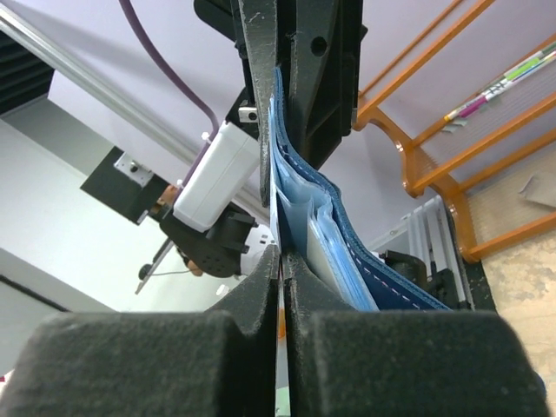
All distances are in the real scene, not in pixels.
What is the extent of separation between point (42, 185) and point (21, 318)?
3.284ft

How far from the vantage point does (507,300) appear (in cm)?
46.6

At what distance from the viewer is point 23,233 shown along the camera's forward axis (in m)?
2.419

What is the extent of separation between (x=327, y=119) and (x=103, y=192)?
3.726 feet

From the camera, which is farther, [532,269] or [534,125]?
[534,125]

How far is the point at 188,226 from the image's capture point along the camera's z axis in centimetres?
45.3

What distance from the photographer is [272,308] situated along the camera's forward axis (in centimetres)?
8.2

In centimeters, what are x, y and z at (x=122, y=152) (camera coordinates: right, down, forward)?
(-55.3, -20.7, 115.9)

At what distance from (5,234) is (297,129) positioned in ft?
9.618

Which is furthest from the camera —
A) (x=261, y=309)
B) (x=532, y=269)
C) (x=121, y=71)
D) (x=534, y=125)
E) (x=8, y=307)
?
(x=8, y=307)

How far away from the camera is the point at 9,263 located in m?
2.370

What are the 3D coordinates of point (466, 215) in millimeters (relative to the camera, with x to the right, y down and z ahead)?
(326, 3, 604)

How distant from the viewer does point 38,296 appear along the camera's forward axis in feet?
8.289

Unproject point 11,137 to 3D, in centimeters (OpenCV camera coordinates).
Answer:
(-217.6, -60.3, 269.2)

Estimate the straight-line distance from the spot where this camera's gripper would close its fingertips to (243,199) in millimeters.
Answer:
622

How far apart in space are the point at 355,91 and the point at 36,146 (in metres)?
3.337

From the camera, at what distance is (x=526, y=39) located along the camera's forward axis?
1.602ft

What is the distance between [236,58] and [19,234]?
2.569m

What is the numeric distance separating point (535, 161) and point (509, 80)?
0.532 feet

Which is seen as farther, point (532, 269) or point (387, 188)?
point (387, 188)

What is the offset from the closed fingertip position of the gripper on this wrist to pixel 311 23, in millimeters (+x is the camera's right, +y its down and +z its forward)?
(15, -109, 17)

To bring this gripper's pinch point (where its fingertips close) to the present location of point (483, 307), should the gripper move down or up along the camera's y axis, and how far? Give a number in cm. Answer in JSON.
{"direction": "down", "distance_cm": 12.2}

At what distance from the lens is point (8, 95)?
8.890 ft

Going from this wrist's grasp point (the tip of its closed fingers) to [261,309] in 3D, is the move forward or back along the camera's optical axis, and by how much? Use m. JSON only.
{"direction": "back", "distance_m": 0.071}

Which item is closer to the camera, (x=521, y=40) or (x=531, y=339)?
(x=531, y=339)

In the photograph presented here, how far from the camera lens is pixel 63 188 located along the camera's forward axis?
2742 mm

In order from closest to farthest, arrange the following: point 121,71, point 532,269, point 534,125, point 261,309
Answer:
point 261,309 < point 532,269 < point 534,125 < point 121,71
